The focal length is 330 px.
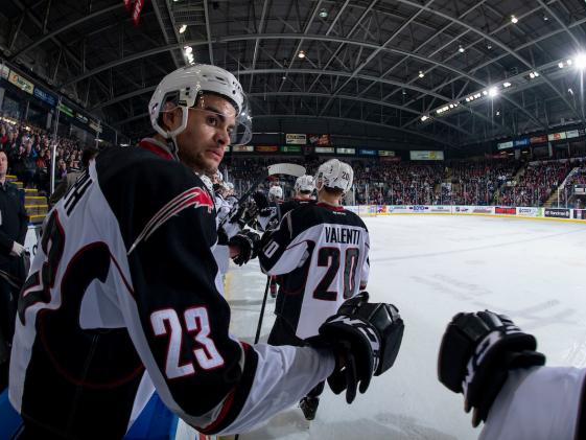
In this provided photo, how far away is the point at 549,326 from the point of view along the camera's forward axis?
3.42m

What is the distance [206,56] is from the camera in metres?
17.1

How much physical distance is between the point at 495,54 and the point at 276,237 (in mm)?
21137

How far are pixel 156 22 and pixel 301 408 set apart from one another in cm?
1622

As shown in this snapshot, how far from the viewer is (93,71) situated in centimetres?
1401

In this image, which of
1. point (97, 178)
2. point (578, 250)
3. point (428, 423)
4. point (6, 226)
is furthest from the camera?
point (578, 250)

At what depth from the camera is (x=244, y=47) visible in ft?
56.1

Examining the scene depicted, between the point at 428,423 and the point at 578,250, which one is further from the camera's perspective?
the point at 578,250

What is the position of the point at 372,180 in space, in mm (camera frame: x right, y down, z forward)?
(7192, -3588, 29592)

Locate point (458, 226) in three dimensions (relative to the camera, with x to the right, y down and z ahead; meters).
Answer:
(6.78, 0.26, 13.39)

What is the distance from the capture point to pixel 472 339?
0.82 meters

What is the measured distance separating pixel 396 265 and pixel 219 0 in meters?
11.1

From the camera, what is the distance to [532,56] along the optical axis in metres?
16.0

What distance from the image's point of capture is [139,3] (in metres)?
8.53

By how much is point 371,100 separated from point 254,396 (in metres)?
23.0

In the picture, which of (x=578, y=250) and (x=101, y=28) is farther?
(x=101, y=28)

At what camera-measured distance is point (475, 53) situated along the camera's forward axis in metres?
18.2

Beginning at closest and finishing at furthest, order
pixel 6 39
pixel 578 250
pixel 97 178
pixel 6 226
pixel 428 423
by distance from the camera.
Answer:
pixel 97 178
pixel 428 423
pixel 6 226
pixel 578 250
pixel 6 39

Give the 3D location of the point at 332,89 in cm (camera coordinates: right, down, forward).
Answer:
(250, -821, 2060)

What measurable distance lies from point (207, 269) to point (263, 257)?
1519 millimetres

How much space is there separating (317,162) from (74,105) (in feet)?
61.4

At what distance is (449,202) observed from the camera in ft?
78.3

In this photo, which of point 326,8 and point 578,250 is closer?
point 578,250
